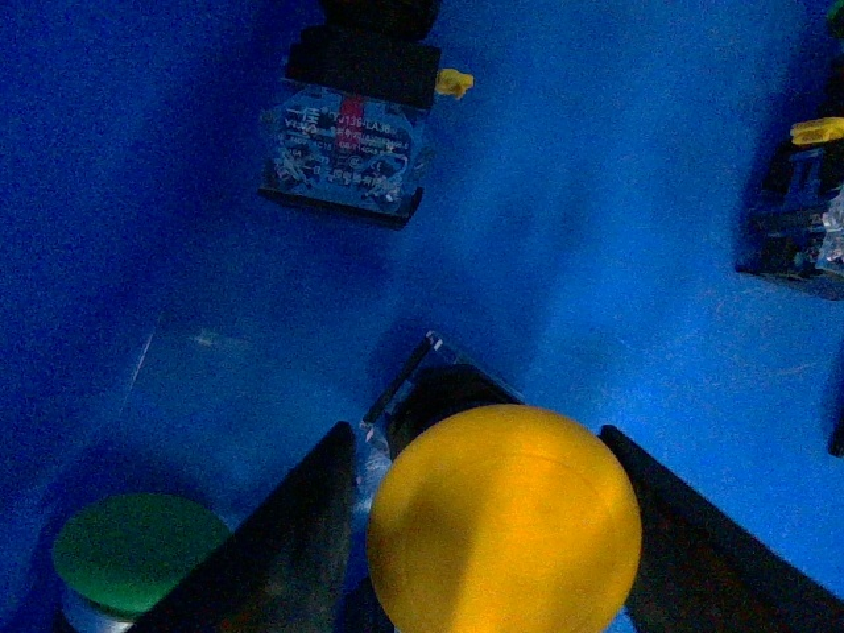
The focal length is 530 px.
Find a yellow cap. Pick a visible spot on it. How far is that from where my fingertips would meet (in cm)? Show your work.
Where the fingertips would meet: at (468, 435), depth: about 10.2 cm
Yellow cap: at (505, 526), depth: about 6.5 cm
Ahead = object depth - fingertip depth = 6.5 - 10.2 = -3.7 cm
Right of the fingertips: about 0.1 cm
Down from the fingertips: about 0.4 cm
Straight-line distance = sqrt(ahead^2 + right^2 + down^2) = sqrt((-3.7)^2 + 0.1^2 + 0.4^2) = 3.7 cm
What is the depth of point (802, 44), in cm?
14.8
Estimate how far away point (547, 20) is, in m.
0.142
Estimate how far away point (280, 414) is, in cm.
13.6
